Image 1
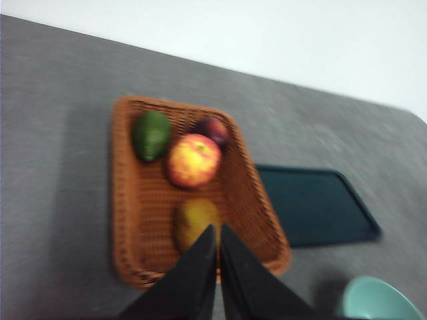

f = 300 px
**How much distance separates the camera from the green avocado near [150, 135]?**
410mm.

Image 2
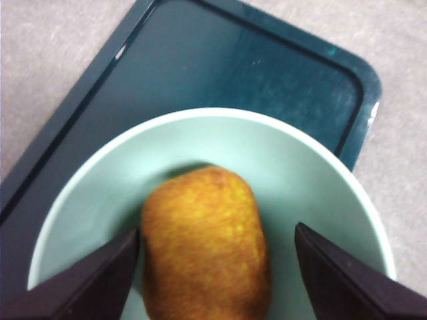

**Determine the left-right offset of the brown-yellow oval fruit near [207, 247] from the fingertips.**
Left: 5mm.

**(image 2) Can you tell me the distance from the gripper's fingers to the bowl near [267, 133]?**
45mm.

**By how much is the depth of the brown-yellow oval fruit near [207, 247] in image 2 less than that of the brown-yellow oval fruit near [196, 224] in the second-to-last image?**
227mm.

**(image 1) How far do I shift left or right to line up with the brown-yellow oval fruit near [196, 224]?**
Left: 26mm.

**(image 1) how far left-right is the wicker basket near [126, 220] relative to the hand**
Left: 94mm.

